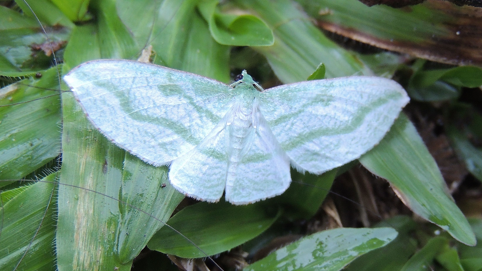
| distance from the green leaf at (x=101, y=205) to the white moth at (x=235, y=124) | 0.7 inches |
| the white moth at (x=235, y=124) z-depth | 2.0 inches |
